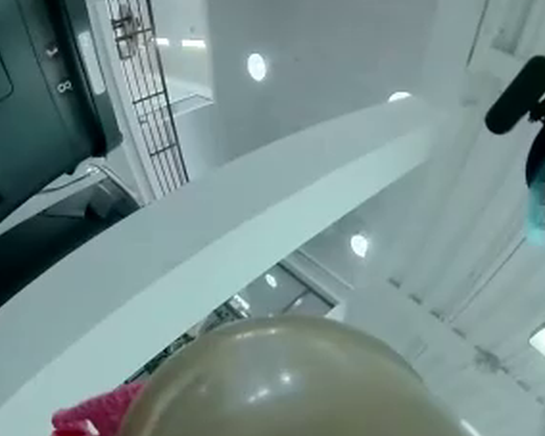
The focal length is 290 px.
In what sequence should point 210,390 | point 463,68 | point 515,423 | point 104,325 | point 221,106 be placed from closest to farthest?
point 210,390 → point 104,325 → point 463,68 → point 515,423 → point 221,106

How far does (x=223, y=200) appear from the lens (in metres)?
0.71

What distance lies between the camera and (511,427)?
59.56 inches

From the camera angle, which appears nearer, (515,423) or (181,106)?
(515,423)

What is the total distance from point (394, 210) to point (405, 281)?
654mm

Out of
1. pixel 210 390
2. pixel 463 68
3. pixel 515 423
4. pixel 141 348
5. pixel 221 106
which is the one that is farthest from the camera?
pixel 221 106

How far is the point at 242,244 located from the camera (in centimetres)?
67.3

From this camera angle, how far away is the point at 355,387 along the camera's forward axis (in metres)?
0.06

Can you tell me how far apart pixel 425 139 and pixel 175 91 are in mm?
5066

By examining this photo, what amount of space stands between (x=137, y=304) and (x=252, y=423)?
1.778 feet

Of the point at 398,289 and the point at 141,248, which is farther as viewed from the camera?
the point at 398,289

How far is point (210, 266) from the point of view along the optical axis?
0.63 meters

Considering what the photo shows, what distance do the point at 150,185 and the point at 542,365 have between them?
561.4 cm

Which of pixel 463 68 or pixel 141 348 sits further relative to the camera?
pixel 463 68

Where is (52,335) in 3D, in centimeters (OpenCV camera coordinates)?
(-42.5, 18.8, 45.8)

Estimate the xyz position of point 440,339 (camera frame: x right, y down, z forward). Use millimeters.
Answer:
(1444, 960, 2066)

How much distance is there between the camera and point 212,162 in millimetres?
5801

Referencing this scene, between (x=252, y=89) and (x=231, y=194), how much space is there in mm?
4324

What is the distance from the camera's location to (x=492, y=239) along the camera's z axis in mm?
1516

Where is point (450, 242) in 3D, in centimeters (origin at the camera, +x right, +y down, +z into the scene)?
(119.4, 10.9, 177.6)

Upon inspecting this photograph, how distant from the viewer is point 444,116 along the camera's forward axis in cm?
124.0

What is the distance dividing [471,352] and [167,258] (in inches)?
97.11

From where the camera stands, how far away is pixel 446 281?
191.1 centimetres
